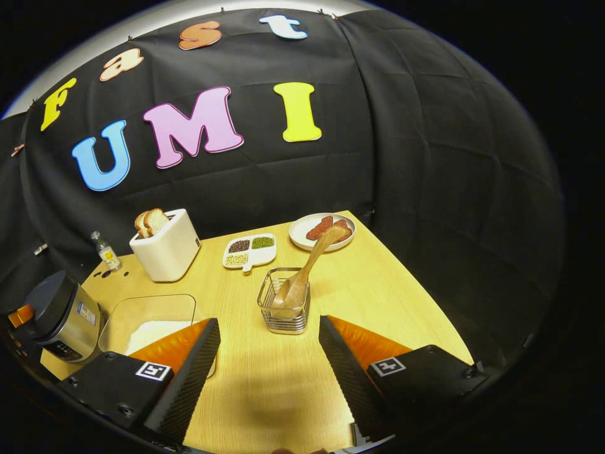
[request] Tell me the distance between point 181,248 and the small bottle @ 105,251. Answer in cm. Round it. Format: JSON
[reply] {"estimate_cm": 40}
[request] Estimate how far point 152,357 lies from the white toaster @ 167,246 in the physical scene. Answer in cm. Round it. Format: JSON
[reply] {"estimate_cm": 49}
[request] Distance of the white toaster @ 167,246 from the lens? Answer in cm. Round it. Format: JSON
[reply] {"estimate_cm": 46}
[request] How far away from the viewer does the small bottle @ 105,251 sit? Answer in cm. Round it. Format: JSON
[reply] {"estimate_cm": 50}
